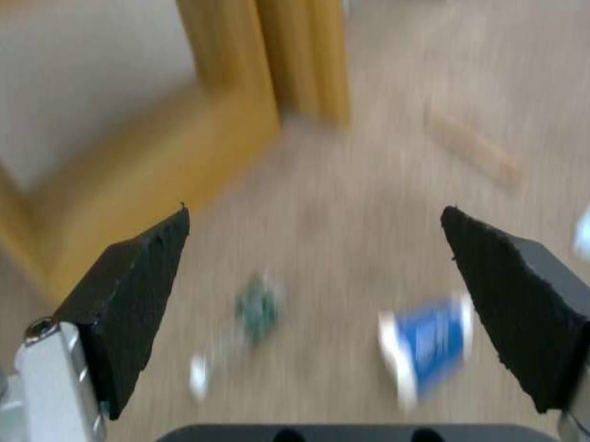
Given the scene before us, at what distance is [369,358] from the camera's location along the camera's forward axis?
0.438 m

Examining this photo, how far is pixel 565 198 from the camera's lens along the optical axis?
500 mm

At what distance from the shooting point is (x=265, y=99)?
81.1cm

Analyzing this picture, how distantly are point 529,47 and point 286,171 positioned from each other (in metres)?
0.625

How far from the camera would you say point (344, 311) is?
1.592 feet

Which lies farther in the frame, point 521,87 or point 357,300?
point 521,87

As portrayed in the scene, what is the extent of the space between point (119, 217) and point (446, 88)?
30.04 inches

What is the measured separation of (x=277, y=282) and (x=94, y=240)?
1.257ft

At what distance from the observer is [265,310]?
514mm

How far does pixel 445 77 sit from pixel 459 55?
0.290 ft

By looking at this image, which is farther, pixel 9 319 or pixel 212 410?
pixel 9 319

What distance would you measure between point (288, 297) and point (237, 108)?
1.357 feet

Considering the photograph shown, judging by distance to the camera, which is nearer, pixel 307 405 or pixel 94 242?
pixel 307 405

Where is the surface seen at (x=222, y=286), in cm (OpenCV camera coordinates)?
(-13.3, 8.9, 57.3)

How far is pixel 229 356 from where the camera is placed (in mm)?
491

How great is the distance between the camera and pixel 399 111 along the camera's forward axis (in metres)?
0.730

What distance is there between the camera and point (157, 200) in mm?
688

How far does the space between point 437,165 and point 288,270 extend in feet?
1.071

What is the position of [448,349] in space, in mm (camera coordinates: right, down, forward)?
(198, 124, 403)

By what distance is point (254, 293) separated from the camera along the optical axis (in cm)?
54.0

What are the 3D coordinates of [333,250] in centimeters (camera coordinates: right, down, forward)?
(6.8, 3.9, 55.4)
